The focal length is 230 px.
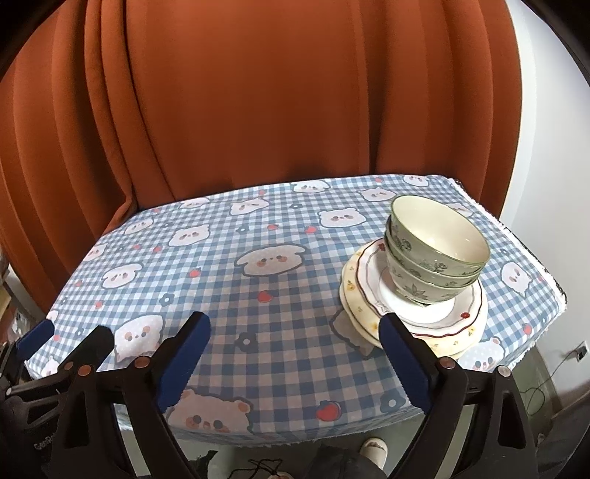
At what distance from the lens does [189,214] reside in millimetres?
566

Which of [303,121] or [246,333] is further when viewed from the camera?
[303,121]

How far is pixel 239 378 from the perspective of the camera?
22.6cm

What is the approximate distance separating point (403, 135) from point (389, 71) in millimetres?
206

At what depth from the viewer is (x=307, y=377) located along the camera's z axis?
0.224 m

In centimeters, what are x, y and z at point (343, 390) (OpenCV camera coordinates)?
(5.3, 14.8, 20.8)

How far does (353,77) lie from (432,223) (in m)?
0.460

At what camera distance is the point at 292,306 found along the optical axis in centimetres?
30.6

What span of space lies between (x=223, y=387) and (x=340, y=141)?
62.4 centimetres

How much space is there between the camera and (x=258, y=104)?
0.486 m

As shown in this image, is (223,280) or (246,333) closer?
(246,333)

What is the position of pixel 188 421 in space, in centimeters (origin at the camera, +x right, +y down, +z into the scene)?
(-11.5, 18.6, 18.0)

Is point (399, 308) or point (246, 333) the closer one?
point (399, 308)

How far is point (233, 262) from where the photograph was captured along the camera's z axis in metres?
0.391

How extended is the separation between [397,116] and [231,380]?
0.730 m

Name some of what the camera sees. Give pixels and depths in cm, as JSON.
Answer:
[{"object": "checked tablecloth", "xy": [258, 295], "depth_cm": 32.7}]

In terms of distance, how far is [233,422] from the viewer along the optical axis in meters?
0.184

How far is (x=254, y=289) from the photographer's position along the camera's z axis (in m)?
0.337
